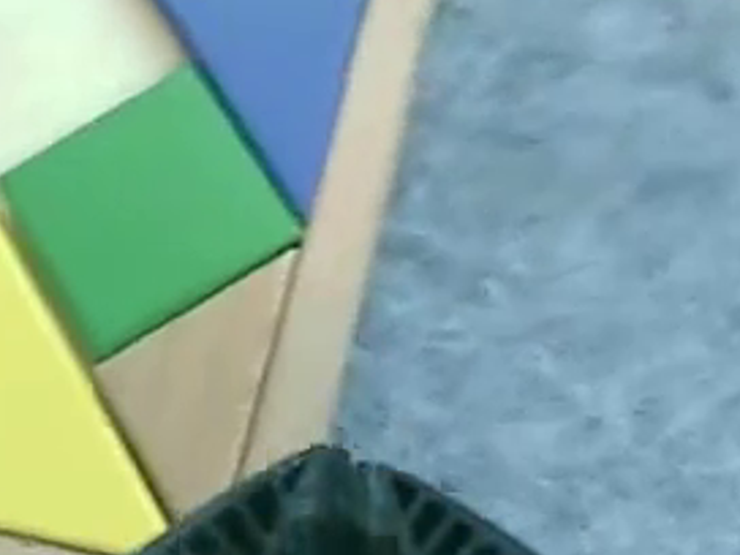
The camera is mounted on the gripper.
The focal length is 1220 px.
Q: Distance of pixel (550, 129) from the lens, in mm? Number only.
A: 195
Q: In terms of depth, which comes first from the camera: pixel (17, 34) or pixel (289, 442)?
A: pixel (289, 442)
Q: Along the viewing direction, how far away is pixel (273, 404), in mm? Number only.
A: 177
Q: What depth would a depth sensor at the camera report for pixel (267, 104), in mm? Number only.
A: 191
